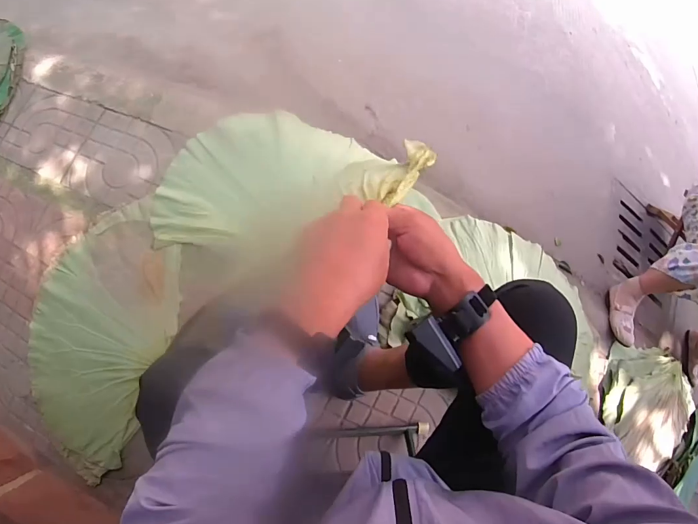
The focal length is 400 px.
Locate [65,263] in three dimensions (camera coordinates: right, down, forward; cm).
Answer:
(-64.5, -0.2, 76.3)

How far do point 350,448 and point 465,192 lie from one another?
75.1cm

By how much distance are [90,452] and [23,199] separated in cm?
66.6

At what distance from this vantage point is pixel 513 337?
0.411 meters

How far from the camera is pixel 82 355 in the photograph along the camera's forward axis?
2.406 feet

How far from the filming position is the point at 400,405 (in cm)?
89.1

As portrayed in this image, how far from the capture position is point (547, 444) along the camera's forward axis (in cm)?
33.1

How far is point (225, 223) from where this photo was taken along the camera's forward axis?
0.878 m

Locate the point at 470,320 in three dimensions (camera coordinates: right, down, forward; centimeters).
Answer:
(12.9, 5.8, 40.6)

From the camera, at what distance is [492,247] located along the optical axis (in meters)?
0.954

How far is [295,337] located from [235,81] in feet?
3.042

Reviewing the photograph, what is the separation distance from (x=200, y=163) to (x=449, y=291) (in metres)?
0.700

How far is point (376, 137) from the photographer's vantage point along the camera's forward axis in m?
1.075

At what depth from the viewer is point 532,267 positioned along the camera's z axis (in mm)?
960

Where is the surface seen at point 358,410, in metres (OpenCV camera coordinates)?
(0.032, 0.334, 0.874)

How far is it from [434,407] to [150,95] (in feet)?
3.460

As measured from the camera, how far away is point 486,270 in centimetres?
90.9
